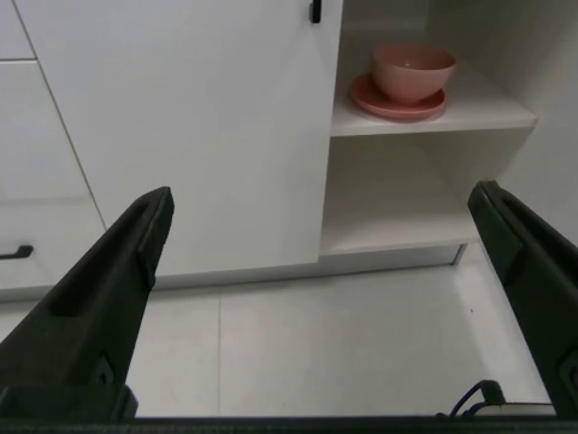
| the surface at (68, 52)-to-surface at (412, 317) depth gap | 13.0 inches. |
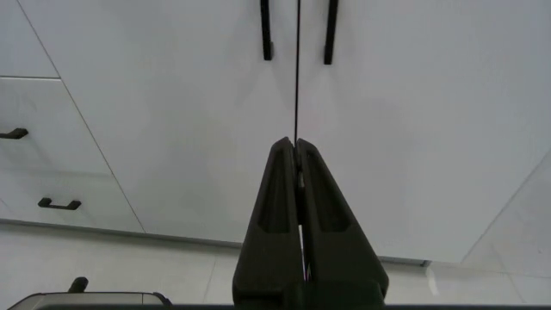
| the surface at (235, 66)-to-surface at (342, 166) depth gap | 3.7 inches. |
